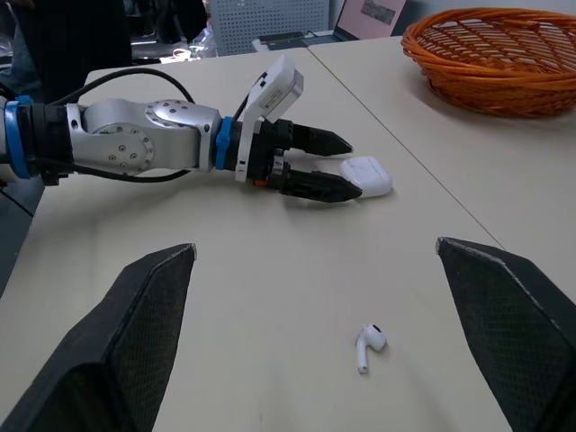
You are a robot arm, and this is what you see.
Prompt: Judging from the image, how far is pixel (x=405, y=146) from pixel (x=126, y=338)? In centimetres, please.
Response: About 39.2 centimetres

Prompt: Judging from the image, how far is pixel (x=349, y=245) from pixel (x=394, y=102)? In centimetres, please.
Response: About 28.6 centimetres

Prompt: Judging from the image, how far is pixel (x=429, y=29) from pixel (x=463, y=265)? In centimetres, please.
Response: About 58.3 centimetres

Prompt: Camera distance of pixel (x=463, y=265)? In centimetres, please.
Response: About 9.0 centimetres

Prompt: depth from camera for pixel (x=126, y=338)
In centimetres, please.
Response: About 6.2 centimetres

